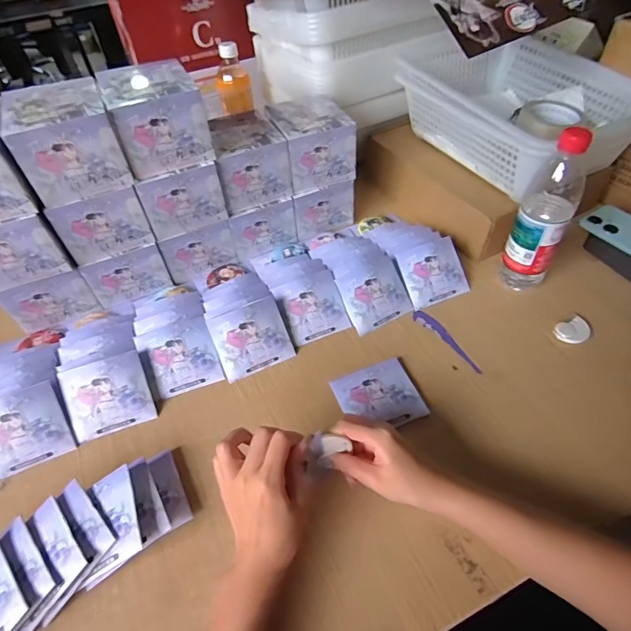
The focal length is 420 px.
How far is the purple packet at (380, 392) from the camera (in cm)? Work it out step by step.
Edges: (343, 413), (415, 384)
True size ≈ 9.4 cm
Apparent size = √((415 - 343)² + (413 - 384)²) = 78 px
Depth = focal length · true size / apparent size = 420 · 9.4 / 78 = 50.6 cm
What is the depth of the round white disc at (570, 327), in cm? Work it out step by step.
Edges: (557, 339), (589, 323)
True size ≈ 4.9 cm
Apparent size = √((589 - 557)² + (339 - 323)²) = 36 px
Depth = focal length · true size / apparent size = 420 · 4.9 / 36 = 57.2 cm
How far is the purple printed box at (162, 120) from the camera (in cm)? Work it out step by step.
Edges: (140, 64), (173, 172)
True size ≈ 14.6 cm
Apparent size = √((173 - 140)² + (172 - 64)²) = 113 px
Depth = focal length · true size / apparent size = 420 · 14.6 / 113 = 54.3 cm
